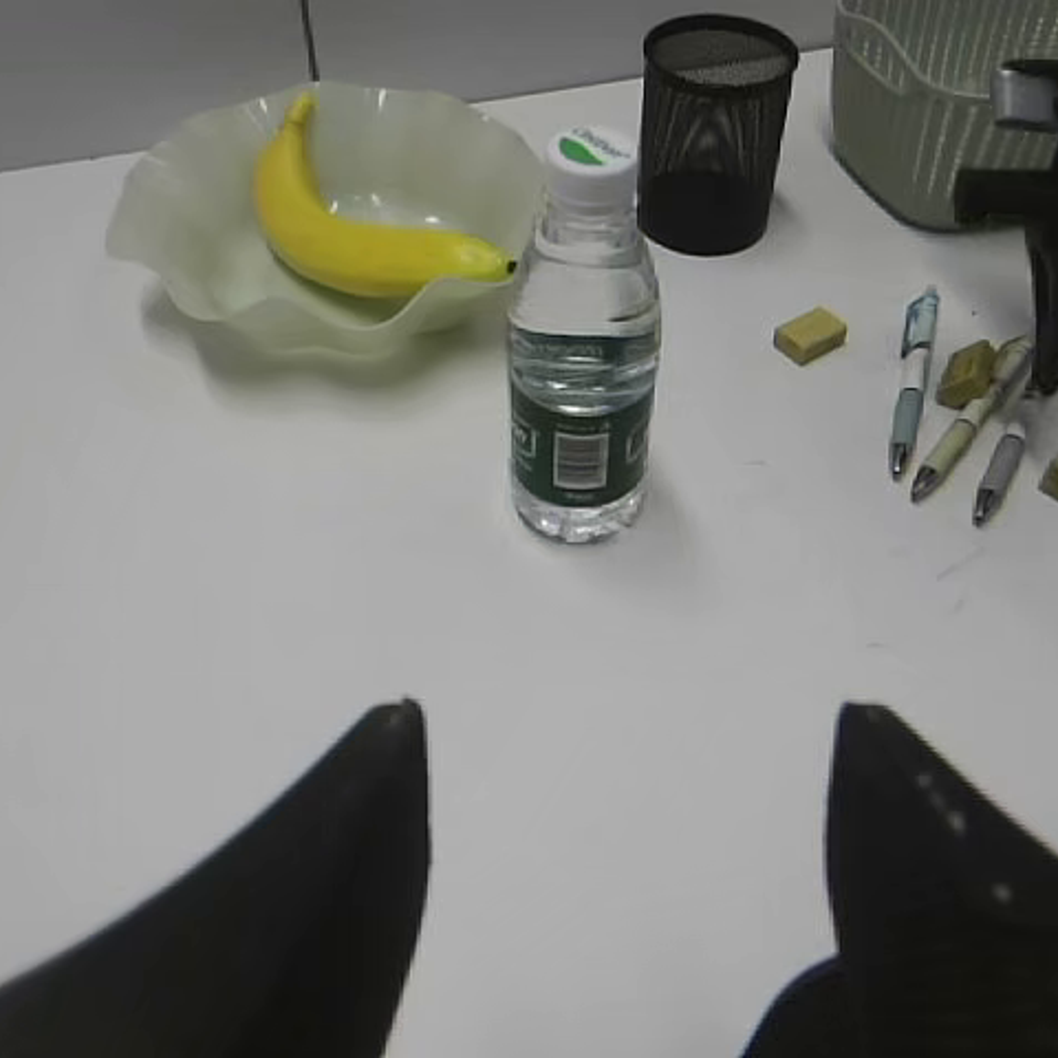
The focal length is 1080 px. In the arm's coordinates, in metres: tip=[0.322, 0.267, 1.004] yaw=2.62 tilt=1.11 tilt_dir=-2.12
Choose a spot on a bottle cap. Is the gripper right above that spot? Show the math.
Bottle cap: pixel (589, 159)
Where the gripper would land: below the picture
Offset right in the picture ≈ -0.005 m
Offset up in the picture ≈ 0.251 m
Picture right, in the arm's axes = (cos(yaw), sin(yaw)) = (cos(2.62), sin(2.62)) = (-0.867, 0.498)
Picture up, in the arm's axes = (-sin(yaw), cos(yaw)) = (-0.498, -0.867)
Move = offset right * picture right + offset up * picture up = -0.005 * (-0.867, 0.498) + 0.251 * (-0.498, -0.867) = (-0.121, -0.220) m
Target = tip + move = (0.322, 0.267) + (-0.121, -0.220) = (0.201, 0.047) m
Distance to move = sqrt((-0.121)^2 + (-0.220)^2) = 0.251 m
Lined up (within 0.02 m)? 0.251 >= 0.02, so no
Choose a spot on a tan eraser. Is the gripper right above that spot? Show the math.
Tan eraser: pixel (810, 336)
Where the gripper would land: below the picture
Offset right in the picture ≈ 0.112 m
Offset up in the picture ≈ 0.365 m
Picture right, in the arm's axes = (cos(yaw), sin(yaw)) = (cos(2.62), sin(2.62)) = (-0.867, 0.498)
Picture up, in the arm's axes = (-sin(yaw), cos(yaw)) = (-0.498, -0.867)
Move = offset right * picture right + offset up * picture up = 0.112 * (-0.867, 0.498) + 0.365 * (-0.498, -0.867) = (-0.279, -0.261) m
Target = tip + move = (0.322, 0.267) + (-0.279, -0.261) = (0.043, 0.006) m
Distance to move = sqrt((-0.279)^2 + (-0.261)^2) = 0.382 m
Lined up (within 0.02 m)? 0.382 >= 0.02, so no
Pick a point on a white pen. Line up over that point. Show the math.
White pen: pixel (957, 439)
Where the gripper would land: below the picture
Offset right in the picture ≈ 0.172 m
Offset up in the picture ≈ 0.297 m
Picture right, in the arm's axes = (cos(yaw), sin(yaw)) = (cos(2.62), sin(2.62)) = (-0.867, 0.498)
Picture up, in the arm's axes = (-sin(yaw), cos(yaw)) = (-0.498, -0.867)
Move = offset right * picture right + offset up * picture up = 0.172 * (-0.867, 0.498) + 0.297 * (-0.498, -0.867) = (-0.297, -0.172) m
Target = tip + move = (0.322, 0.267) + (-0.297, -0.172) = (0.025, 0.095) m
Distance to move = sqrt((-0.297)^2 + (-0.172)^2) = 0.343 m
Lined up to begin with (within 0.02 m)? 0.343 >= 0.02, so no
